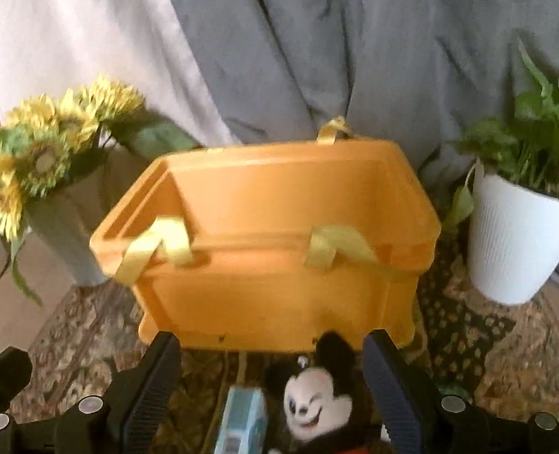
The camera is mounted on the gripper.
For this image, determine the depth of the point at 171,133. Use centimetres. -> roughly 43.3 cm
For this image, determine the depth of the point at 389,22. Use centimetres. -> roughly 30.0 cm
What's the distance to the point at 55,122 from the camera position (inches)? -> roughly 11.9 in
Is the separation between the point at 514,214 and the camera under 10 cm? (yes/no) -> no
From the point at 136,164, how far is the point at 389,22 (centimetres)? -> roughly 37.7 cm
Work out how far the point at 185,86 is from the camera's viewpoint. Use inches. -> roughly 18.2 in
